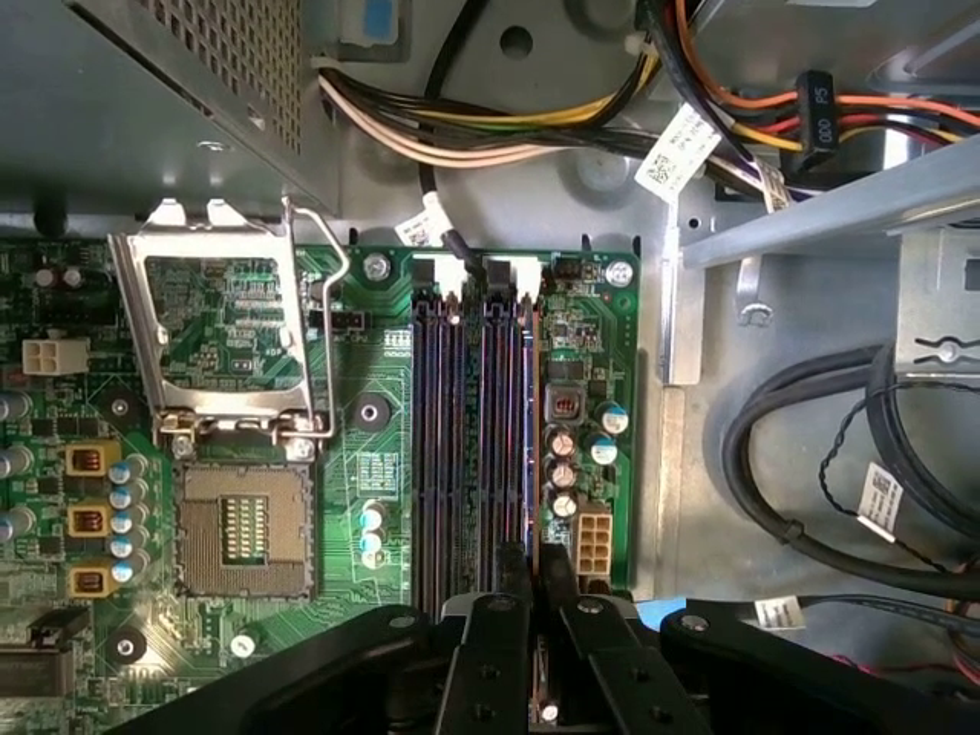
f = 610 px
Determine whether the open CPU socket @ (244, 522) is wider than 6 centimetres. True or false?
False

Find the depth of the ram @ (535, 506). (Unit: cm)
Looking through the camera, the ram @ (535, 506) is about 17.3 centimetres away.

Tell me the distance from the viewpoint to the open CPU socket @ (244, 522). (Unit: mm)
The estimated depth of the open CPU socket @ (244, 522) from the camera is 182 millimetres.

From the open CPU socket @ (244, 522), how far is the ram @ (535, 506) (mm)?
A straight line from the open CPU socket @ (244, 522) to the ram @ (535, 506) would be 88 millimetres long.

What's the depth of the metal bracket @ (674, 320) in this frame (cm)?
From the lens, the metal bracket @ (674, 320) is about 18.7 centimetres away.

